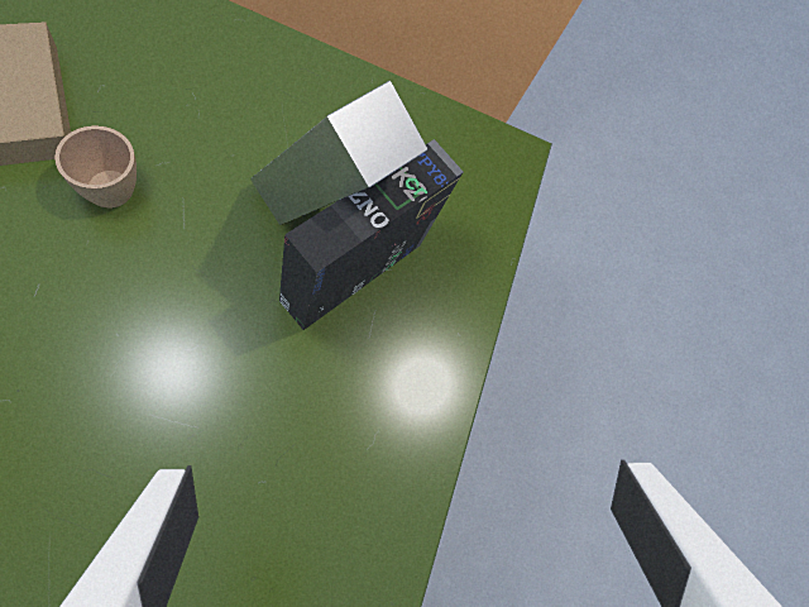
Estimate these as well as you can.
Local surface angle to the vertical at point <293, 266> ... 0°
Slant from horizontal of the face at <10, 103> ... 0°
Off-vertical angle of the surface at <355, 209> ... 90°
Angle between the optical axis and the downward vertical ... 24°
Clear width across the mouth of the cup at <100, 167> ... 47 mm
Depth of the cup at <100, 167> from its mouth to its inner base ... 44 mm
